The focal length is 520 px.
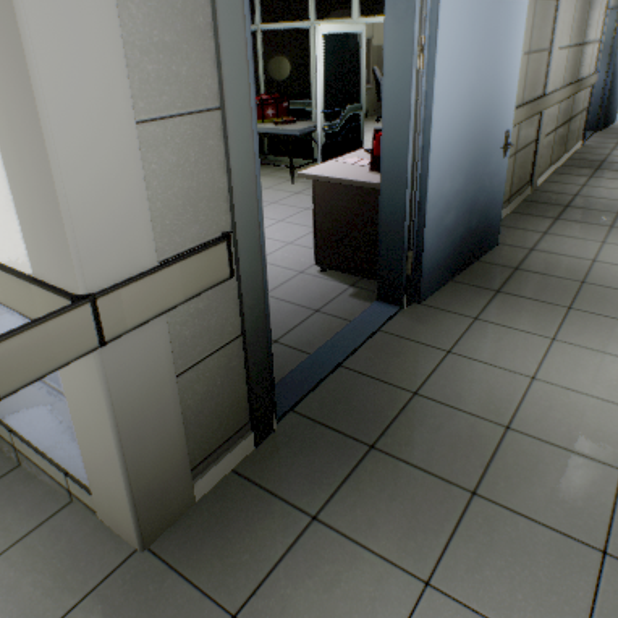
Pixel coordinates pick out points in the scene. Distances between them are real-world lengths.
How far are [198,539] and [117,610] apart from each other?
372 mm

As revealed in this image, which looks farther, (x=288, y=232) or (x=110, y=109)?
(x=288, y=232)

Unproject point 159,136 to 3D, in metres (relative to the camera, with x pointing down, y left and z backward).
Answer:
(-0.58, 0.50, -1.67)

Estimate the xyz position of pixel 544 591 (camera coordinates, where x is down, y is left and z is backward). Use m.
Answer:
(1.00, -0.84, -1.98)

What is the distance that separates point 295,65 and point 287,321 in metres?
5.34

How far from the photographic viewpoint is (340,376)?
3.13 metres

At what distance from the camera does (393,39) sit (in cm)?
302

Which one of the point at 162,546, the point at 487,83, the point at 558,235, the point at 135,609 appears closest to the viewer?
the point at 135,609

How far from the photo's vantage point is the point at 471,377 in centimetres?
309

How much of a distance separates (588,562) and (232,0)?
245cm

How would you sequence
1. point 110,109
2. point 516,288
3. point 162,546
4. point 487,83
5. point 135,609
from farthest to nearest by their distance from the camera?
point 516,288
point 487,83
point 162,546
point 135,609
point 110,109

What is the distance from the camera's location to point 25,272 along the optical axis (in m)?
1.83

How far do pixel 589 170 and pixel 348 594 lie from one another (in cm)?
705

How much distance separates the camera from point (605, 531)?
2.19m

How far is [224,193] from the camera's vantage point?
2.00 meters

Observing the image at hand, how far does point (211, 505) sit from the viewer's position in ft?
7.64

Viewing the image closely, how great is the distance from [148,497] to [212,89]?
5.17 ft

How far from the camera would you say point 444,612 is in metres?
1.92

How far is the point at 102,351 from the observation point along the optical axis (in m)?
1.70

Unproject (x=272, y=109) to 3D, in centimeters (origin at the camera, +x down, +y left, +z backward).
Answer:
(-290, 54, -723)

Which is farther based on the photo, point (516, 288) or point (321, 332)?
point (516, 288)

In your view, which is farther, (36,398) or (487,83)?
(487,83)

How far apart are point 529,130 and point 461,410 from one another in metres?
4.12
